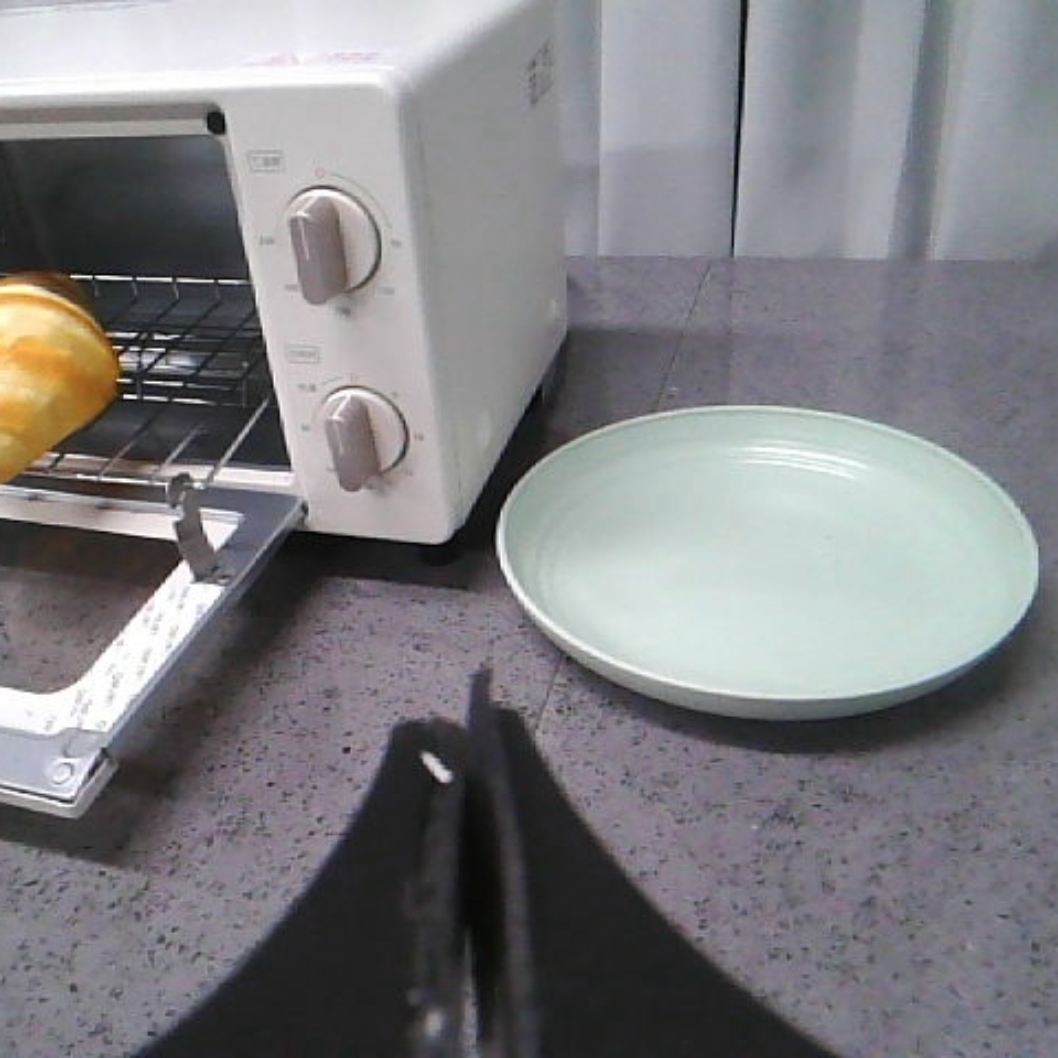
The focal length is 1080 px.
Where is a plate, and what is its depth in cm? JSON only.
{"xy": [763, 563], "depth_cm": 43.7}
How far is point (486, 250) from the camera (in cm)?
42.8
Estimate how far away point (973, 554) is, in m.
0.416
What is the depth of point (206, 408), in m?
0.562
